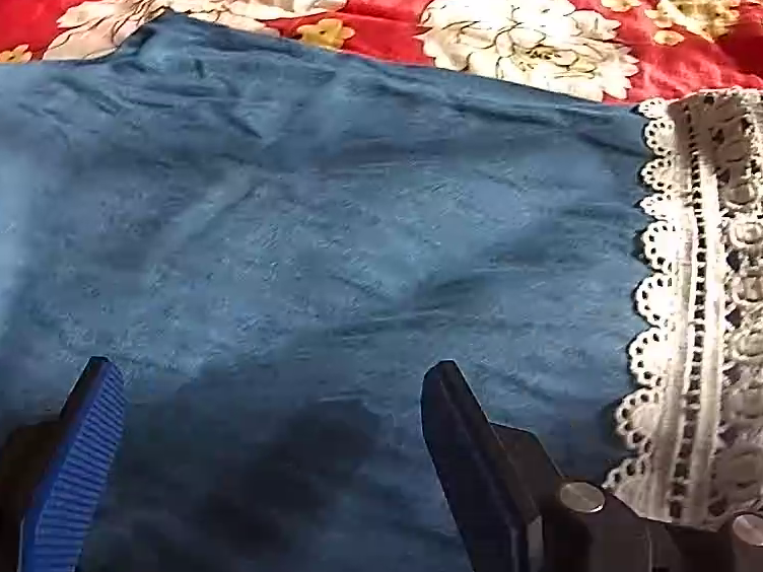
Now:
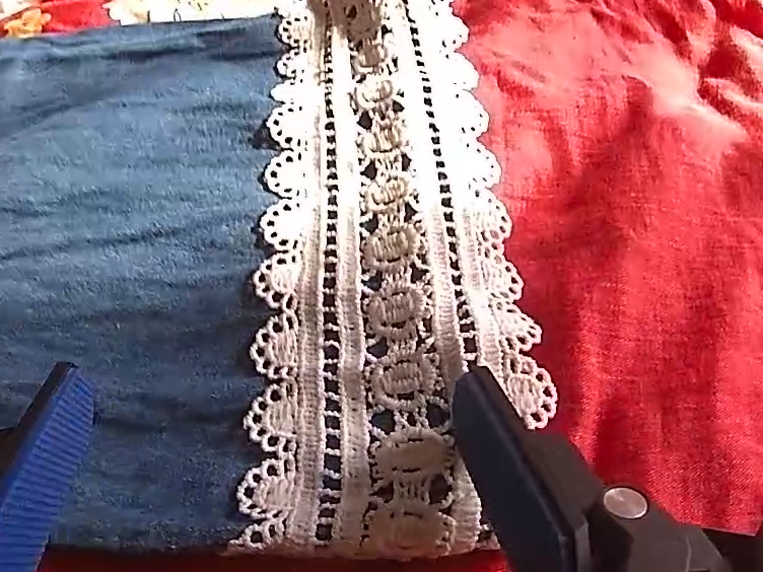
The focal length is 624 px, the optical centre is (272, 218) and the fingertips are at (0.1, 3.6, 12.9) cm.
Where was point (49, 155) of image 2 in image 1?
[390, 209]
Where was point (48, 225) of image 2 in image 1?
[394, 294]
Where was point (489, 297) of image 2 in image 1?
out of view
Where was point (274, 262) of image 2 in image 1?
[638, 397]
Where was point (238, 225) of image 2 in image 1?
[609, 342]
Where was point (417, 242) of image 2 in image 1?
out of view
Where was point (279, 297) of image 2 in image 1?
[638, 439]
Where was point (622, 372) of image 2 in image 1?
out of view
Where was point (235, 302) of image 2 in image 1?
[593, 433]
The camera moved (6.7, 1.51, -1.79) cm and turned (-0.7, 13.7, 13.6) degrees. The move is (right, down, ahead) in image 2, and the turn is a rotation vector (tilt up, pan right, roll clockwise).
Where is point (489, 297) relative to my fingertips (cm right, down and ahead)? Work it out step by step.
In image 1: out of view, so can't triangulate
Depth ≈ 14.4 cm
Right of the camera ≈ 5.3 cm
Down from the camera ≈ 1.9 cm
From the fingertips = (right, down, depth) − fingertips = (5.3, 1.9, 14.4) − (0.1, 3.6, 12.9) = (5.2, -1.7, 1.5) cm
Between the fingers? no
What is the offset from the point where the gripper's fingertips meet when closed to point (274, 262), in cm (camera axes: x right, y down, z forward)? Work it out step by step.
In image 1: (638, 397)
Lens distortion: too large to triangulate
Depth ≈ 16.5 cm
Right of the camera = (x − centre x) × depth / focal length = (274 − 272) × 16.5 / 624 = 0.1 cm
Down from the camera = (y − centre y) × depth / focal length = (262 − 218) × 16.5 / 624 = 1.2 cm
From the fingertips = (right, down, depth) − fingertips = (0.1, 1.2, 16.5) − (0.1, 3.6, 12.9) = (0.0, -2.4, 3.6) cm
Between the fingers? no
